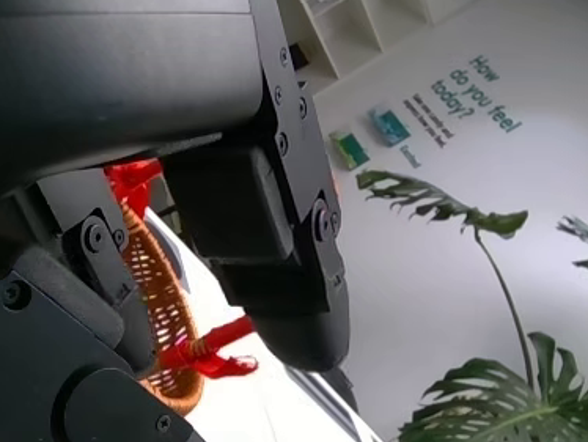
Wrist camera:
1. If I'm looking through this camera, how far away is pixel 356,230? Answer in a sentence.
From the viewpoint of this photo, pixel 356,230 is 3545 millimeters away.
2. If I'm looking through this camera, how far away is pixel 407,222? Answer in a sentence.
From the viewpoint of this photo, pixel 407,222 is 3434 millimeters away.
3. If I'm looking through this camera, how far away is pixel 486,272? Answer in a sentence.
From the viewpoint of this photo, pixel 486,272 is 3076 millimeters away.
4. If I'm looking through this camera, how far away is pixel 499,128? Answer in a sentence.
From the viewpoint of this photo, pixel 499,128 is 3524 millimeters away.
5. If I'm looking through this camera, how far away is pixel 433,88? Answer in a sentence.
From the viewpoint of this photo, pixel 433,88 is 3898 millimeters away.
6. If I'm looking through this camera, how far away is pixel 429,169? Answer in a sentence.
From the viewpoint of this photo, pixel 429,169 is 3575 millimeters away.
